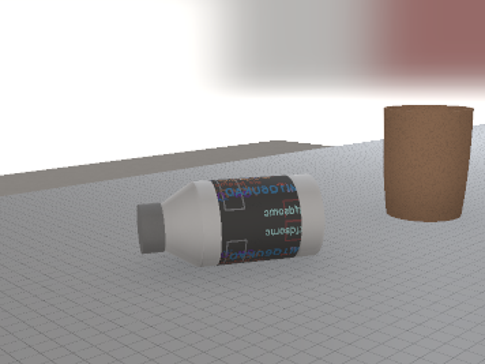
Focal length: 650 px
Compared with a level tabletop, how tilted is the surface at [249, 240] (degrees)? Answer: 76
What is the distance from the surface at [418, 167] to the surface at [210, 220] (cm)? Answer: 19.5
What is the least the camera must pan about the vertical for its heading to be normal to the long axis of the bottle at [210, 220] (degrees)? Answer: 15
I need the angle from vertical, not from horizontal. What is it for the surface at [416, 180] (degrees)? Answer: 4
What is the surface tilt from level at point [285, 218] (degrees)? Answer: 78
